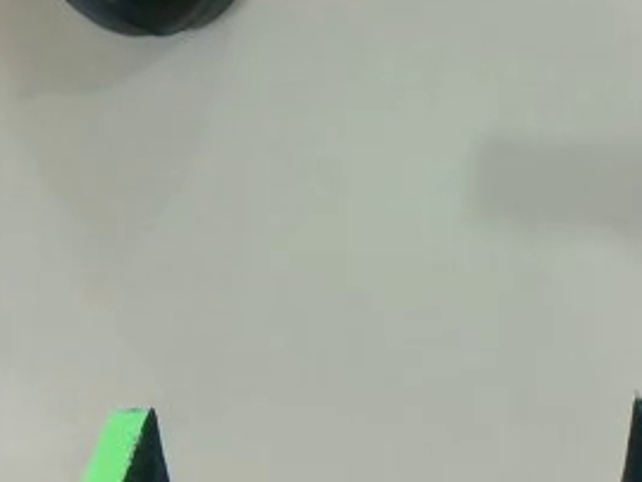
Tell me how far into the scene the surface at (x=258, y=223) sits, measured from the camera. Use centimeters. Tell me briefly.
The surface at (x=258, y=223) appears at a camera distance of 40 centimeters.
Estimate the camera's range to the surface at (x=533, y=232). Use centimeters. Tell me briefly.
The surface at (x=533, y=232) lies at roughly 37 centimeters from the camera.
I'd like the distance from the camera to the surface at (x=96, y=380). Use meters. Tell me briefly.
Measured from the camera, the surface at (x=96, y=380) is 0.45 meters away.
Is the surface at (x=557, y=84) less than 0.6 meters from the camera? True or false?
True.
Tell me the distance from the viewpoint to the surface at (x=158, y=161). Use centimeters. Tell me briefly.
The camera sees the surface at (x=158, y=161) at a depth of 41 centimeters.
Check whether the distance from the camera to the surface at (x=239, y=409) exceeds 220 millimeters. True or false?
True.
